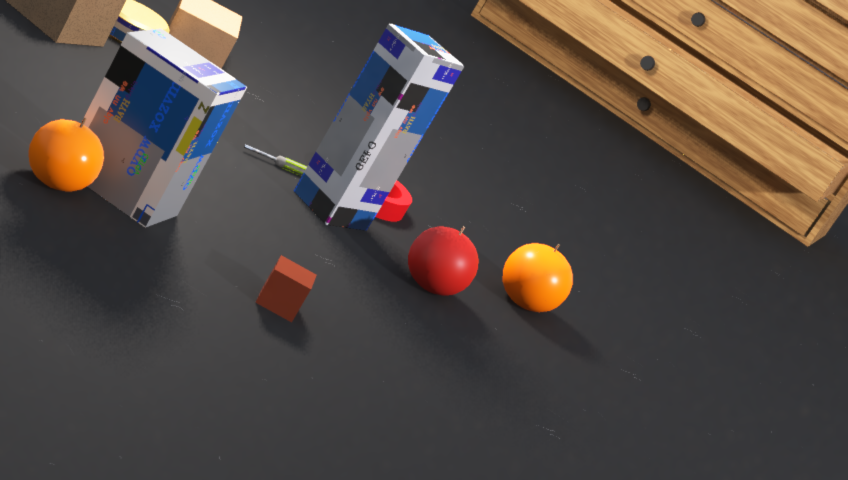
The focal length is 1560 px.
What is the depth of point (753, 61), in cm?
298.3
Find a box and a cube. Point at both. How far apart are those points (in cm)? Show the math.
Box: pixel (206, 29), depth ~ 197.8 cm
Cube: pixel (286, 288), depth ~ 147.4 cm
Offset across the image ~ 34.4 cm
Depth offset = 197.8 - 147.4 = 50.4 cm
Straight-line distance = sqrt(offset across the image**2 + depth offset**2) = sqrt(34.4**2 + 50.4**2) = 61.0 cm
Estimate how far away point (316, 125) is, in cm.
204.5
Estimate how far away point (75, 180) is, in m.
1.442
